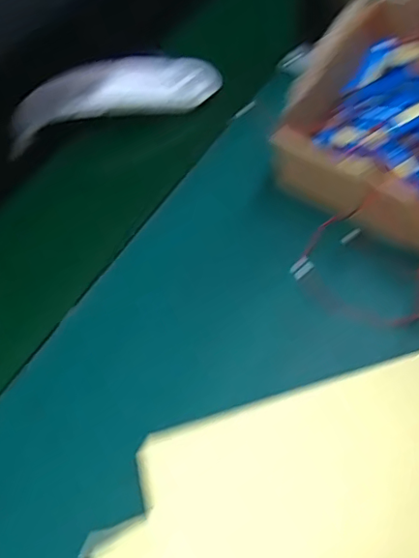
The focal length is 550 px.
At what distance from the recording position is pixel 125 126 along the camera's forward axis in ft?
1.883

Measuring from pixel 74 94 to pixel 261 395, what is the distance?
334mm

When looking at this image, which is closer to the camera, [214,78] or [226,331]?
[226,331]

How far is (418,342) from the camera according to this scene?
0.390 metres

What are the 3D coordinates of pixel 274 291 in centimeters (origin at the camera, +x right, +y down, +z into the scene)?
(5.5, 1.0, 45.1)

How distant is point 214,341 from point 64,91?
288 mm

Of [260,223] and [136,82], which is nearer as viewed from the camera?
[260,223]

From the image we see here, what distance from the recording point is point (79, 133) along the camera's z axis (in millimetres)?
571

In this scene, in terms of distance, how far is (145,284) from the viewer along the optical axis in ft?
1.579

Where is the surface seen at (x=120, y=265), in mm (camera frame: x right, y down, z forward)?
(-75, -13, 487)

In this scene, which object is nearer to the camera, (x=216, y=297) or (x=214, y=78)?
(x=216, y=297)

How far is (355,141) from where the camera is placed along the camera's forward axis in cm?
46.5

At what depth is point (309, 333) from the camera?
438 millimetres

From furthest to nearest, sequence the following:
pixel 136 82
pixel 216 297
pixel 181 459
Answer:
1. pixel 136 82
2. pixel 216 297
3. pixel 181 459

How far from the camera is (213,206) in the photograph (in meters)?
0.467

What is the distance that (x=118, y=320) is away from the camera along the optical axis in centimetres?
47.8

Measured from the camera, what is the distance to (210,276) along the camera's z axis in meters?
0.470

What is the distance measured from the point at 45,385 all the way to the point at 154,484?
0.133 metres

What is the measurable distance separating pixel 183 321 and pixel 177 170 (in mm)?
196

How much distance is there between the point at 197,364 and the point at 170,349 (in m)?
0.026

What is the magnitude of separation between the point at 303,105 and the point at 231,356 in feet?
0.695

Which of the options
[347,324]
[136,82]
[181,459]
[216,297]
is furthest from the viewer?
[136,82]

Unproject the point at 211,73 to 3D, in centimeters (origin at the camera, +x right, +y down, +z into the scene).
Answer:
(0.3, -20.5, 53.3)
